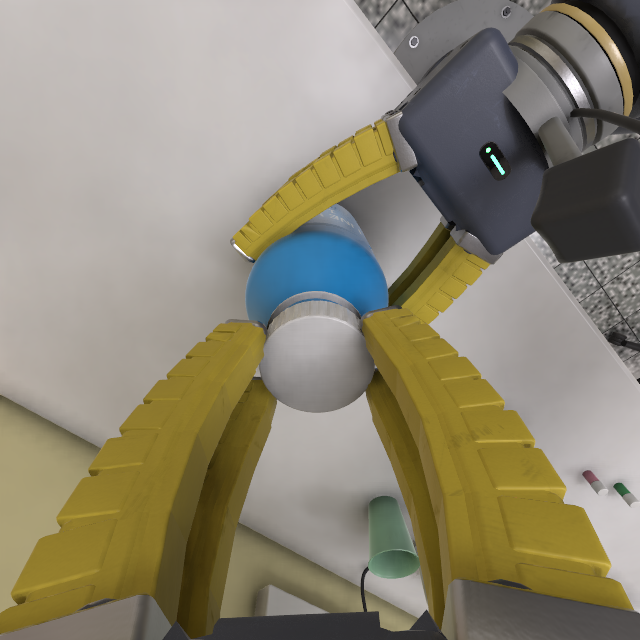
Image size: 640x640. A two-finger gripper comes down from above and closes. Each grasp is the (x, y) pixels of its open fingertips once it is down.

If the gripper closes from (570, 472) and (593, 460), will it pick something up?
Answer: No

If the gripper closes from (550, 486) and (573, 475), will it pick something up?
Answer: No

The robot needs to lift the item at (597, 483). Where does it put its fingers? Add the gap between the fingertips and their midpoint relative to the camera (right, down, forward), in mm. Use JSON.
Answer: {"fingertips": [[578, 482], [602, 471]], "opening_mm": 36, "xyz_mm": [396, 230, 480]}

